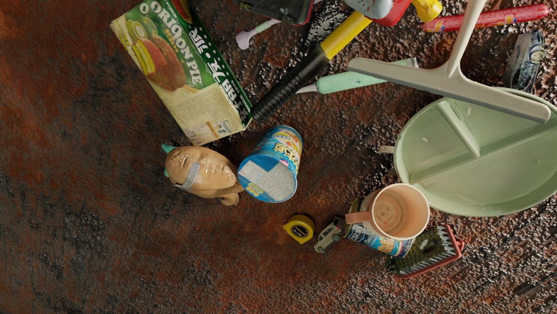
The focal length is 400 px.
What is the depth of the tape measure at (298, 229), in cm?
80.2
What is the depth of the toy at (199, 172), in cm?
73.4
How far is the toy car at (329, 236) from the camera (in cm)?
78.5
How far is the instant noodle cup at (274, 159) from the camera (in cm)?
66.8
